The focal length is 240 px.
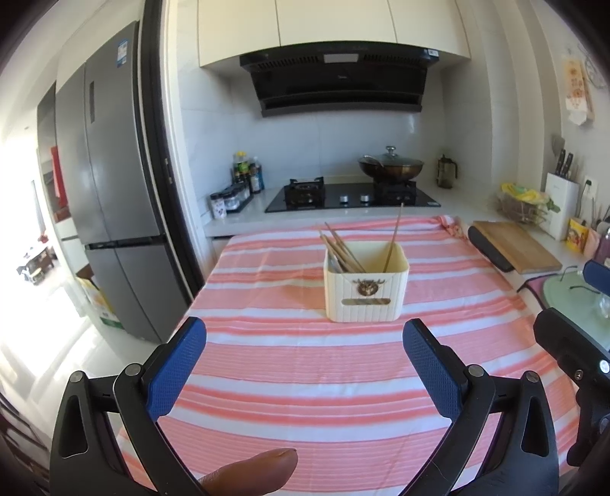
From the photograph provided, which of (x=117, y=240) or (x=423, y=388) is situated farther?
(x=117, y=240)

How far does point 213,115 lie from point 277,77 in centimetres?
36.5

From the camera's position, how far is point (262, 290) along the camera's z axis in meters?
0.586

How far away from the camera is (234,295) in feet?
1.896

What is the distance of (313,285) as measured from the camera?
0.586 m

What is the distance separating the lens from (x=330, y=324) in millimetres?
464

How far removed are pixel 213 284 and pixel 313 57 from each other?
1.003m

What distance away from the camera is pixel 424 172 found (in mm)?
1234

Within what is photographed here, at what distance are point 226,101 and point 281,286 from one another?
1.101 metres

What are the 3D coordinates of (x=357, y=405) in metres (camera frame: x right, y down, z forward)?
(0.083, 0.235, 0.302)

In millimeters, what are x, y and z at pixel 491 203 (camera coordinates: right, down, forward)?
(852, -224, 797)

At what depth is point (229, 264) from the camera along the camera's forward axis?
0.727 metres

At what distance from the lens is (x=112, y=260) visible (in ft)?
3.305

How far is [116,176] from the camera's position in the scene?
2.521ft

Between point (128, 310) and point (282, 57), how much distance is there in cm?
166.5

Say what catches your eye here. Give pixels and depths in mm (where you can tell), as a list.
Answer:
- wooden cutting board (515, 246)
- cream ribbed utensil holder (365, 284): 409 mm
- grey fridge (111, 191): 805 mm
- lidded wok (391, 168): 889 mm

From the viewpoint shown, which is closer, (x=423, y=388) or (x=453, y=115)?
(x=423, y=388)
